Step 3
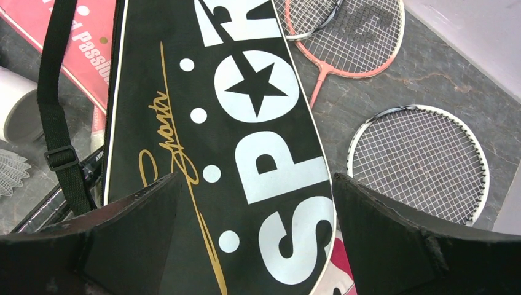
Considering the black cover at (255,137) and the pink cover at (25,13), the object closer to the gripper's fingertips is the black cover.
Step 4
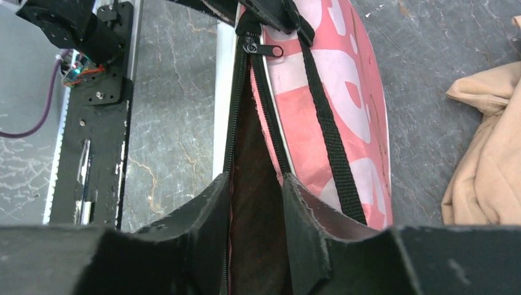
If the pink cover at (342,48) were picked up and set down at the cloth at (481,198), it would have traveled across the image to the right.
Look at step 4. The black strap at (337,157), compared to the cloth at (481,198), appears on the left side in the image.
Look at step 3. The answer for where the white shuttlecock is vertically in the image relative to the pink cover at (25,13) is down.
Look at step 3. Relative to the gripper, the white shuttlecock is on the left.
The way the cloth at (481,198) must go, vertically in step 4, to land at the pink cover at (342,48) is up.
